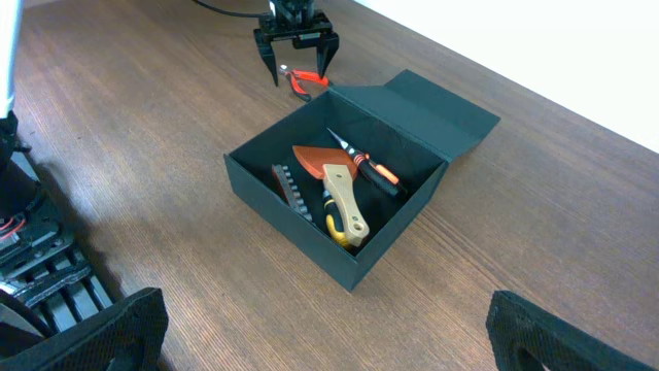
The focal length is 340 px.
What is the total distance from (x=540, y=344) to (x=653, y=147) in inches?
27.95

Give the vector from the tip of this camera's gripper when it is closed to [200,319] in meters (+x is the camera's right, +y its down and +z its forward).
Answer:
(-0.134, 0.109, 0.258)

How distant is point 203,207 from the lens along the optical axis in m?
0.438

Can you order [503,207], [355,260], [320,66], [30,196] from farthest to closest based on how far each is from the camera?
[320,66]
[503,207]
[30,196]
[355,260]

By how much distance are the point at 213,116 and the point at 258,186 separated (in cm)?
24.0

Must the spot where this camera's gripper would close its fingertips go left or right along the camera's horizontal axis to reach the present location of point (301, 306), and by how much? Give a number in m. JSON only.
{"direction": "left", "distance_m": 0.028}

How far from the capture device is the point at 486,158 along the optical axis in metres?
0.524

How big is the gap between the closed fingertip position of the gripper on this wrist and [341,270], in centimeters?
26.4

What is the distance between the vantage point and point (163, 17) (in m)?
0.728

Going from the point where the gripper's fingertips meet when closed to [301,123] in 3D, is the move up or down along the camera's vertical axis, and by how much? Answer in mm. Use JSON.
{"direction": "up", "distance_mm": 120}

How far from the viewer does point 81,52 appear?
631mm

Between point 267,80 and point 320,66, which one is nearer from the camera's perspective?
point 320,66

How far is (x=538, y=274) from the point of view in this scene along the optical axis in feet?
1.338

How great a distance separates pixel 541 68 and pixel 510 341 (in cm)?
69.1

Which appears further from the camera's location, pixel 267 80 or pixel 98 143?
pixel 267 80

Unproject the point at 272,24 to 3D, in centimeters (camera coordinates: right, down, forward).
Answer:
(-8.0, -23.8, 49.4)

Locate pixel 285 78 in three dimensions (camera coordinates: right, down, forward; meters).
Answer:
(-0.075, -0.195, 0.618)

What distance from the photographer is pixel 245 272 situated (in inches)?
15.28

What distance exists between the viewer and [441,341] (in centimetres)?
35.4

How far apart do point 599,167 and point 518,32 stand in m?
0.281

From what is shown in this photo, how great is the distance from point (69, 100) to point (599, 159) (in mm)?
877

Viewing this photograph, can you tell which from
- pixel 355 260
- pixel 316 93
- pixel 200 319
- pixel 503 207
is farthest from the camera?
pixel 316 93

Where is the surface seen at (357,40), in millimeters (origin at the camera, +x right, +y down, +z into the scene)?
(67, -308, 716)

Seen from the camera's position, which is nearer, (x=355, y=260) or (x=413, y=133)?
(x=355, y=260)

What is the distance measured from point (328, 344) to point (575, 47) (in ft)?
2.042

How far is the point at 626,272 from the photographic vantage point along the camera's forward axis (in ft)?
1.369

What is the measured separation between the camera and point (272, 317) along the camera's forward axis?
358 mm
